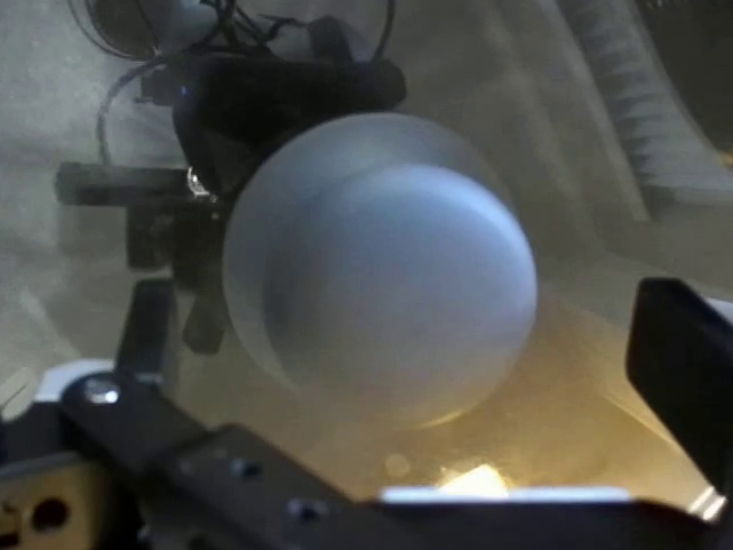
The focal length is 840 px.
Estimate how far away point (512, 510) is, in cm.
9.5
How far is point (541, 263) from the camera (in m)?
0.216
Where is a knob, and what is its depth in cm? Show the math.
Position in the image: (400, 281)
Edge pixels: (302, 133), (450, 418)
Size in pixels = √((450 − 302)² + (418 − 133)²) = 321 px
Real size ≈ 6.2 cm
Depth = focal length × real size ÷ size in pixels = 840 × 6.2 ÷ 321 = 16.2 cm
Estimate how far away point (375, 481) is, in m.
0.227
